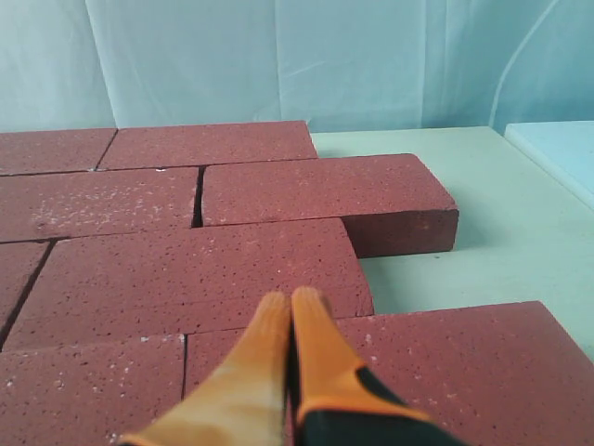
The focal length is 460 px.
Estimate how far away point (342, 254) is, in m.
0.359
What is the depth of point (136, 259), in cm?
35.2
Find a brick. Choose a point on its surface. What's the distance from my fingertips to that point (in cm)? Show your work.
Where the fingertips would meet: pixel (293, 325), depth ≈ 12.0 cm
Brick: pixel (394, 208), depth ≈ 41.6 cm
Ahead = object depth − fingertip depth = 41.6 − 12.0 = 29.6 cm
Right of the fingertips ≈ 9.1 cm
Down from the fingertips ≈ -2.7 cm
Distance = √(ahead² + right² + down²) = √(29.6² + 9.1² + (-2.7)²) = 31.1 cm
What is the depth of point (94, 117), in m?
0.681
